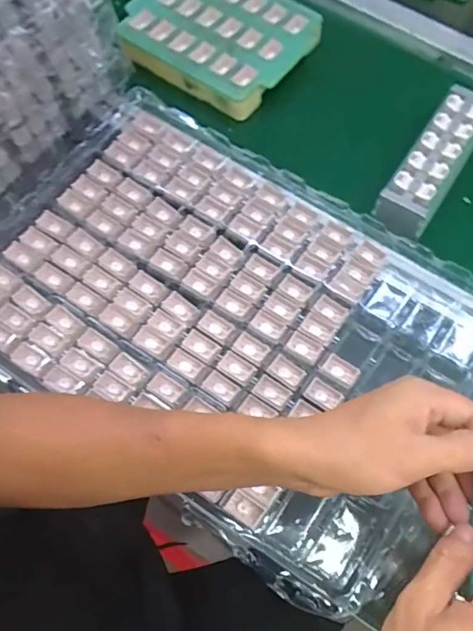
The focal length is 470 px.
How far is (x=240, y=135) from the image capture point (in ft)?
2.189

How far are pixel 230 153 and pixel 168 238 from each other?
0.124 metres

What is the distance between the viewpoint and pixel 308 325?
0.480m

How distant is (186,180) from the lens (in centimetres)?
56.8

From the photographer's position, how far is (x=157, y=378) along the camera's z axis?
0.459 metres

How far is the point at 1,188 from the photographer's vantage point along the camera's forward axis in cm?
56.1

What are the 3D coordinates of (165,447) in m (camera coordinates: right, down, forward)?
(-0.044, 0.084, 0.292)

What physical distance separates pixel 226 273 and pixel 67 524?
287 mm

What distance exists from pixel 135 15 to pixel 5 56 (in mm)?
274

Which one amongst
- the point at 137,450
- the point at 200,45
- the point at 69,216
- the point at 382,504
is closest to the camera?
the point at 137,450

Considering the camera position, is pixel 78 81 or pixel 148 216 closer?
pixel 148 216

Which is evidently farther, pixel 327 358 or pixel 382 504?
pixel 327 358

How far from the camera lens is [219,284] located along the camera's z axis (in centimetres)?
50.9

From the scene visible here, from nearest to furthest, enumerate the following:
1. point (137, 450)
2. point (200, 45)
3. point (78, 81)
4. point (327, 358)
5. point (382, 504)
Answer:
point (137, 450) < point (382, 504) < point (327, 358) < point (78, 81) < point (200, 45)

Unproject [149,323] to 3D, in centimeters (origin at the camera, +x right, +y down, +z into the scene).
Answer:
(-8.5, 1.3, 48.8)

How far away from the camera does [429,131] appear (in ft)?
1.843

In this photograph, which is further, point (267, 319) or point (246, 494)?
point (267, 319)

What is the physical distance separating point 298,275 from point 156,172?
0.210 m

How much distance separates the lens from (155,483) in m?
0.303

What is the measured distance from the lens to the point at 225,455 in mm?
282

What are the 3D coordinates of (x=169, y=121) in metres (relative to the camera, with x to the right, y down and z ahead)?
(-0.072, -0.211, 0.603)

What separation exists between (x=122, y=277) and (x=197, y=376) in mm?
137

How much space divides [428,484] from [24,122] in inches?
21.36
